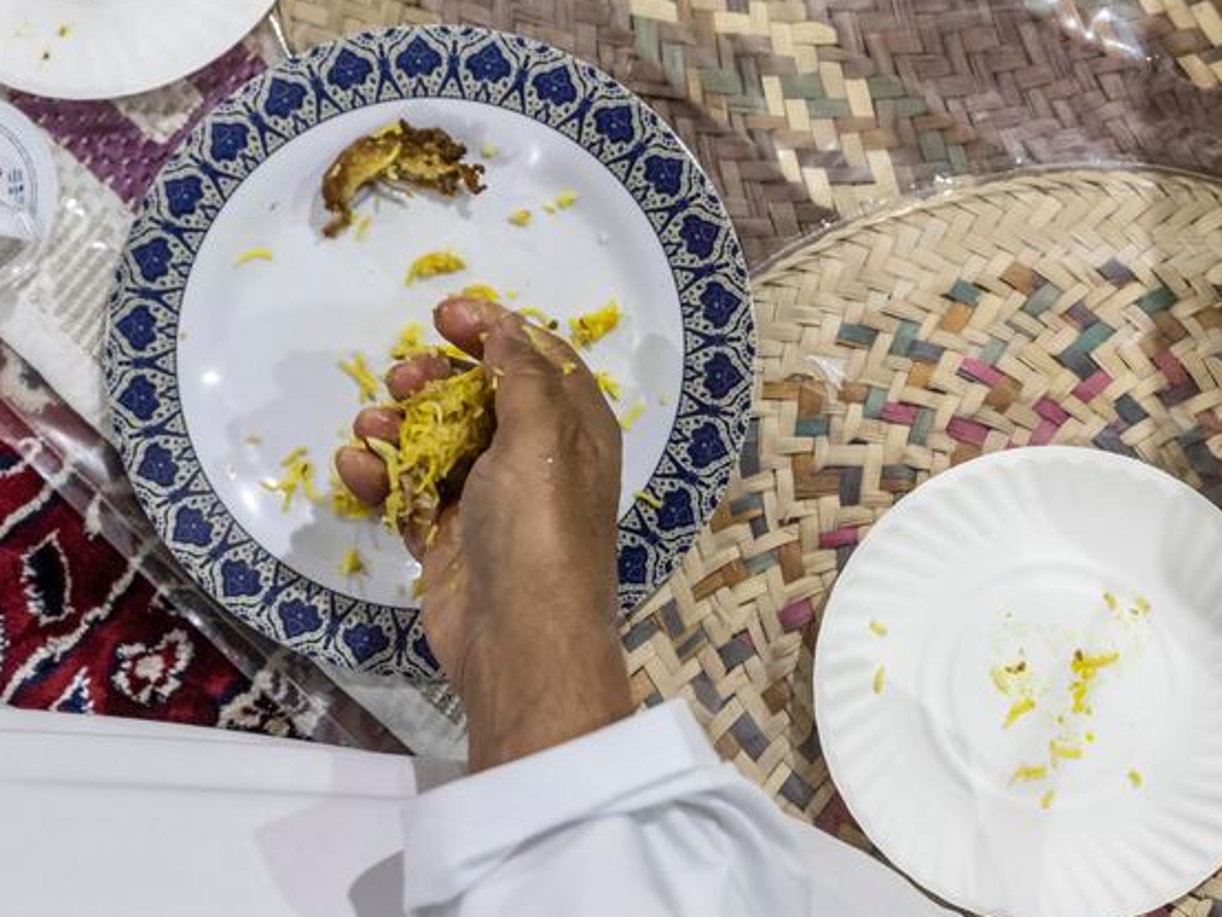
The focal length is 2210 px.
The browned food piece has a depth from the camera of 85.3 cm.
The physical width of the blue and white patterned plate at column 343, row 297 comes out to 25.0 cm.
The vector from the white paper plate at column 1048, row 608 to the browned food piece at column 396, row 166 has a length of 30.3 cm.
